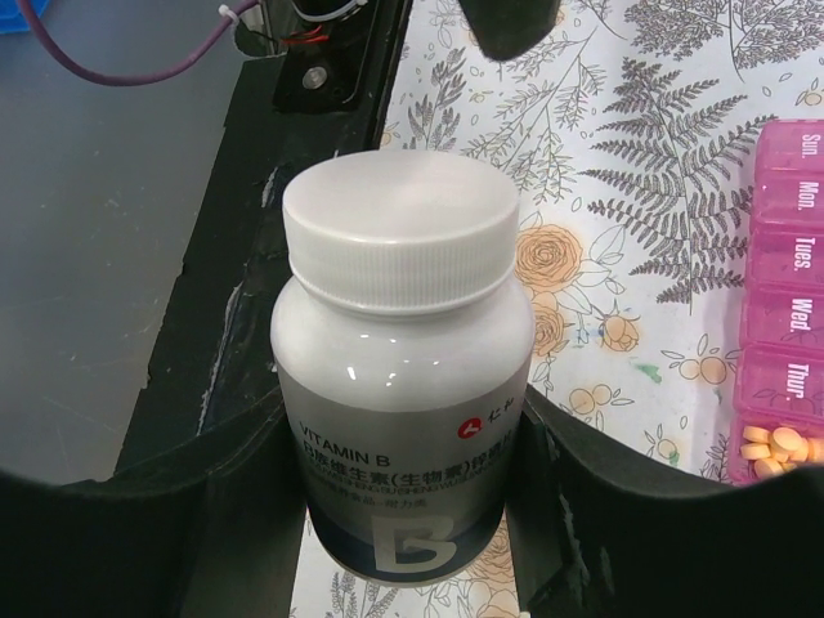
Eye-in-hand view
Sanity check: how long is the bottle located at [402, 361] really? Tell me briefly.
The true length of the bottle located at [402, 361], not its pixel size, is 3.4 in.

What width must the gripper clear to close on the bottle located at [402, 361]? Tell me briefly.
The true width of the bottle located at [402, 361] is 1.8 in.

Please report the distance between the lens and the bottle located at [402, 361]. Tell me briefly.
The estimated depth of the bottle located at [402, 361] from the camera is 3.1 in.

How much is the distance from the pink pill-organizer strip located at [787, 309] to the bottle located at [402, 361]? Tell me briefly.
The pink pill-organizer strip located at [787, 309] and the bottle located at [402, 361] are 8.2 in apart.

